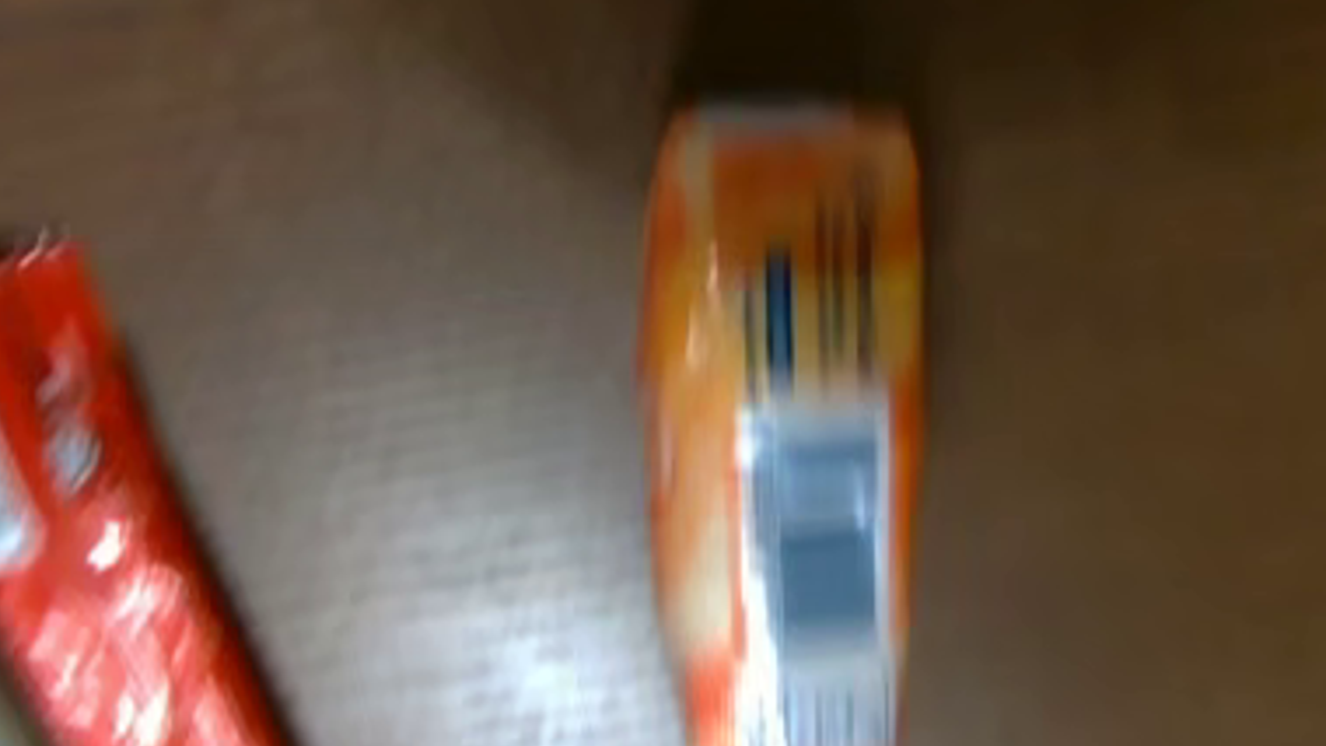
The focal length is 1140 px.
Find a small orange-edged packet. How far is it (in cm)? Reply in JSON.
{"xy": [785, 197], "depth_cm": 11.0}
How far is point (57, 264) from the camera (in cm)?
15.5
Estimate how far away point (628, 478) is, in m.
0.17
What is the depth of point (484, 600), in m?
0.18
